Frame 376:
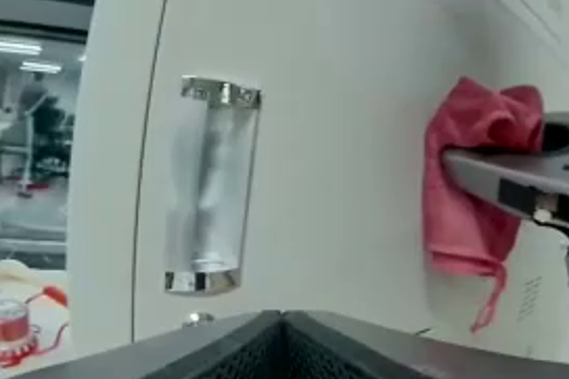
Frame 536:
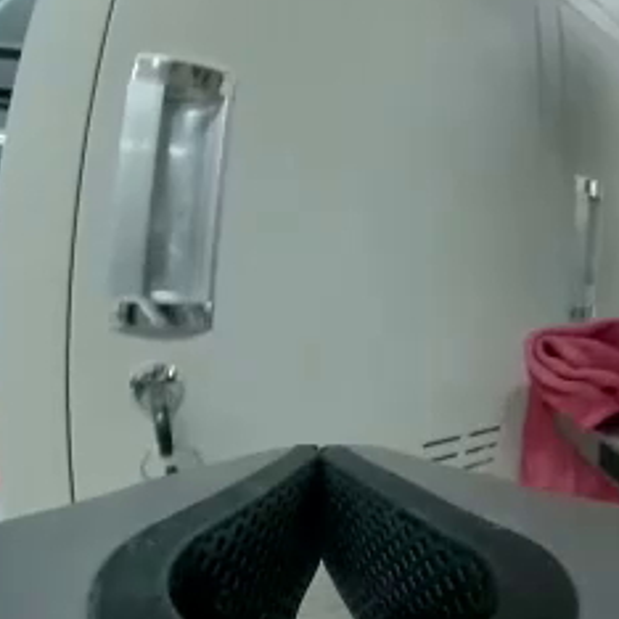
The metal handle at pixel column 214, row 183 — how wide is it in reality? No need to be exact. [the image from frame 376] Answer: 4 centimetres
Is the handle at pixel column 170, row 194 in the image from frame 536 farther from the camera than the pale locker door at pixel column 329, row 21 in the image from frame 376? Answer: no
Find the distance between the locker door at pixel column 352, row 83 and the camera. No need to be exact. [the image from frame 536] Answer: 18 centimetres
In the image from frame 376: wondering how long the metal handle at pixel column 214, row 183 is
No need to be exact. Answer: 11 centimetres
